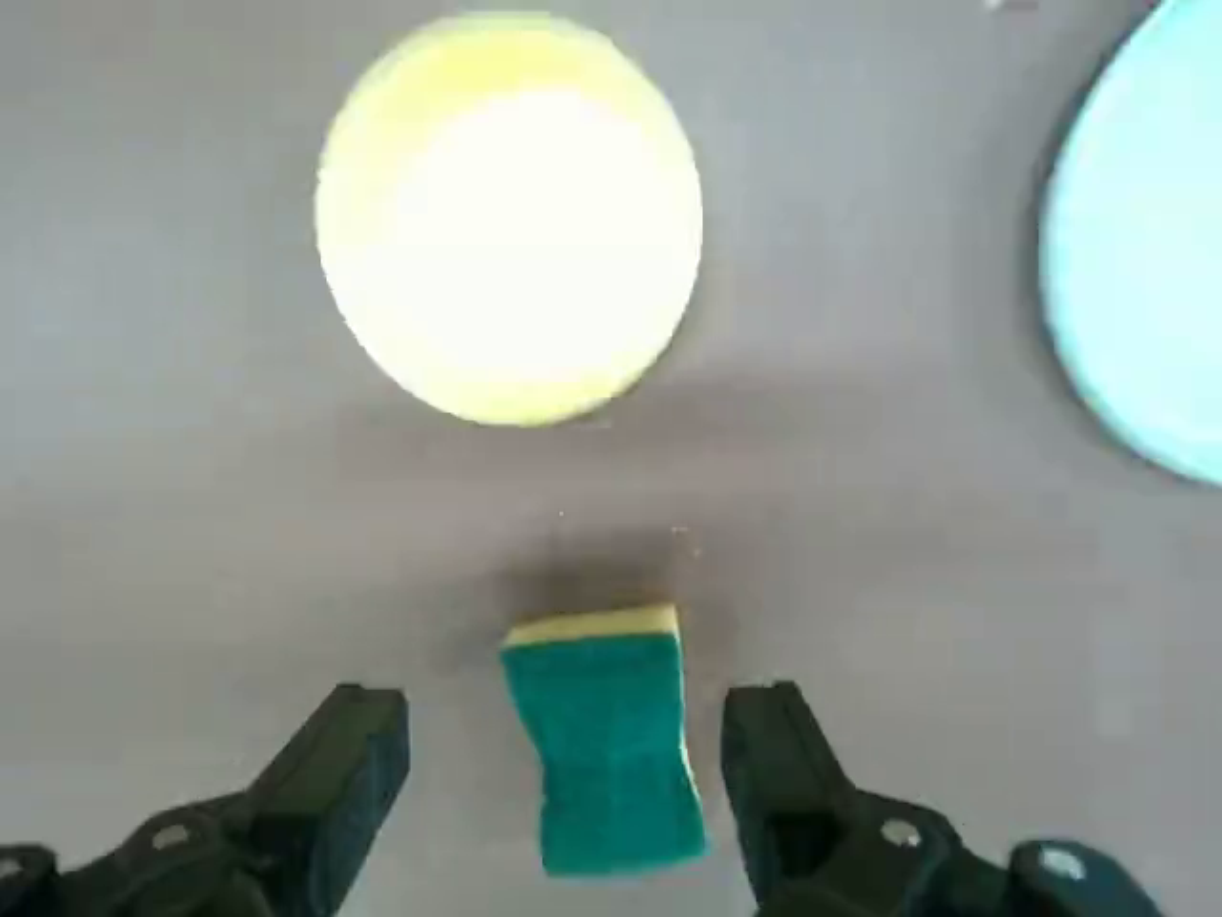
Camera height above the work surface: 0.269 m.
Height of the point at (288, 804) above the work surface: 0.187 m.
